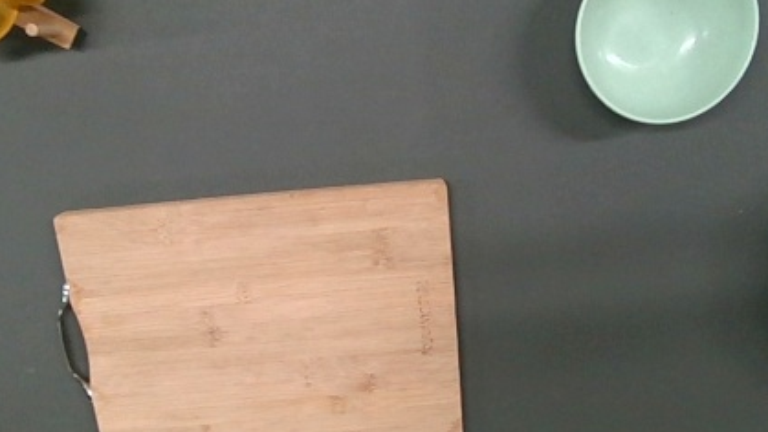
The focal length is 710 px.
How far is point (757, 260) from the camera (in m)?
0.620
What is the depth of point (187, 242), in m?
0.601
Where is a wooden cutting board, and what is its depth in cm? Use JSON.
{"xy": [261, 323], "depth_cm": 61.9}
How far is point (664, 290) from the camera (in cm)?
62.7
